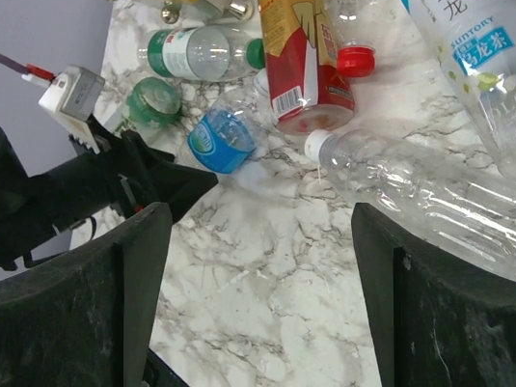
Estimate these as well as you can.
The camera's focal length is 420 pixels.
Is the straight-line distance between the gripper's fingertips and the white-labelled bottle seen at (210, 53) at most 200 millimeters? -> no
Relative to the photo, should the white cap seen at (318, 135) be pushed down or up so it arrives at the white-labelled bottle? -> up
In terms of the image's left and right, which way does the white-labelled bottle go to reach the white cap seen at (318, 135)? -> right
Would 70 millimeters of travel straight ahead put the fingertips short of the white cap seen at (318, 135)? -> yes
